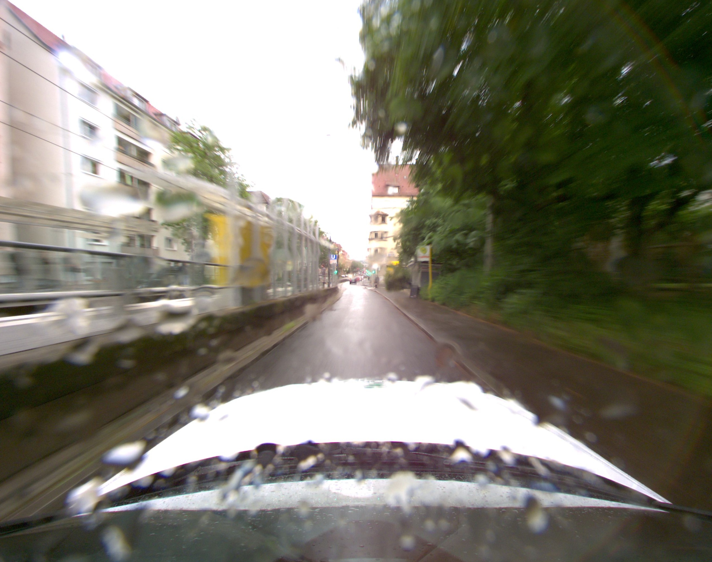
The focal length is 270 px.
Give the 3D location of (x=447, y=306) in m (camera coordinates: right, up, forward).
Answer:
(4.27, -1.33, 13.22)

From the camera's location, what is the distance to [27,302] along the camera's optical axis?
876 centimetres

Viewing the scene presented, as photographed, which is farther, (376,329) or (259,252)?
(376,329)

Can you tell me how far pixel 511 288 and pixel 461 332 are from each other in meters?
3.37

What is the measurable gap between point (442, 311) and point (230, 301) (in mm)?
8586

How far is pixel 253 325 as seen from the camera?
246 inches

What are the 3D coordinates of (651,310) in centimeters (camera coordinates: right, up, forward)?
(549, -59, 503)

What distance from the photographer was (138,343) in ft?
9.61

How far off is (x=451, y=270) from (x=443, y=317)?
9.27 metres

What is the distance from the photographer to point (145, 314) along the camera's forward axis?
3.95 meters

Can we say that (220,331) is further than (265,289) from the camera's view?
No

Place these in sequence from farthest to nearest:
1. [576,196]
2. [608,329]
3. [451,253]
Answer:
[451,253], [576,196], [608,329]

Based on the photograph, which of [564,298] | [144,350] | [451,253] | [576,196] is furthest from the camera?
[451,253]

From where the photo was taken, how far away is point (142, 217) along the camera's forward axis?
27.9 m

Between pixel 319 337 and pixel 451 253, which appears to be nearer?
pixel 319 337

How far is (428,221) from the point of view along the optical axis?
1549 centimetres

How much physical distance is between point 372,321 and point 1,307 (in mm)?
12097

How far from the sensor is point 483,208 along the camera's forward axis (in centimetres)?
921

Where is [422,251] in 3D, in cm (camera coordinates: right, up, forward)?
(376, 169, 1628)

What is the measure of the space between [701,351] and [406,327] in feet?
18.3

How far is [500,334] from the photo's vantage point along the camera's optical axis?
6662 millimetres

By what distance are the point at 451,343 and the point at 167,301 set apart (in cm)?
1678

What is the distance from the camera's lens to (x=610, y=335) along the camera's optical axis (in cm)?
469
